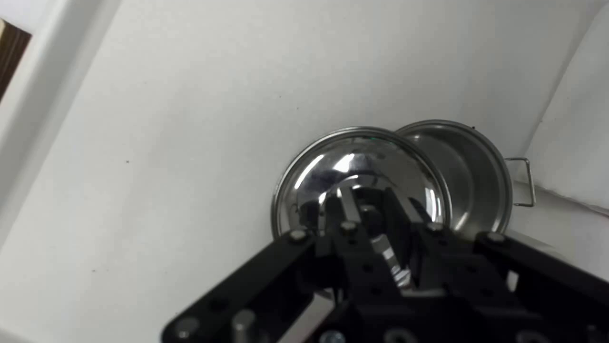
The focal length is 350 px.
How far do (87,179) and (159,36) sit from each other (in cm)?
11.6

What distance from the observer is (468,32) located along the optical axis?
0.843 feet

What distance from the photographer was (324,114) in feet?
0.839

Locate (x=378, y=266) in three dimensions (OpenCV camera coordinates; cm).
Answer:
(2.1, 2.7, 9.9)

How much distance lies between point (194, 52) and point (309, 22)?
86 millimetres

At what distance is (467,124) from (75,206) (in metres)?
0.294

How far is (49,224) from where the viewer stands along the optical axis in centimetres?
25.6

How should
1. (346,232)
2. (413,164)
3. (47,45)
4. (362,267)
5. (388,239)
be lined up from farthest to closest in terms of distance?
(47,45) > (413,164) > (388,239) > (346,232) > (362,267)

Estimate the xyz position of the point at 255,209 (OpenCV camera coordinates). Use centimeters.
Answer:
(-3.7, 2.7, 25.7)

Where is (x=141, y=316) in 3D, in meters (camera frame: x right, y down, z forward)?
(-0.122, 0.107, 0.260)

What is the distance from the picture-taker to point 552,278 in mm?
103

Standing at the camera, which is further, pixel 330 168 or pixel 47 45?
pixel 47 45

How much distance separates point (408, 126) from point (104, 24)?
22.6 cm

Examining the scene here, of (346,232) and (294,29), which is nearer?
(346,232)

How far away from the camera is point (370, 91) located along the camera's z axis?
0.841 ft

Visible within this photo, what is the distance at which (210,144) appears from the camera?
255 millimetres

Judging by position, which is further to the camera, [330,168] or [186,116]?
[186,116]

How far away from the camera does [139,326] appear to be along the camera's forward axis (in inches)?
10.26

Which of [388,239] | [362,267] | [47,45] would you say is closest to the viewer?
[362,267]

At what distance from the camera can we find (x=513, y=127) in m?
0.261

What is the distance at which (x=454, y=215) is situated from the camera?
25.3 cm

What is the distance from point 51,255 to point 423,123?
0.922 feet

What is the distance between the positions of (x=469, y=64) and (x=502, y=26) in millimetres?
36
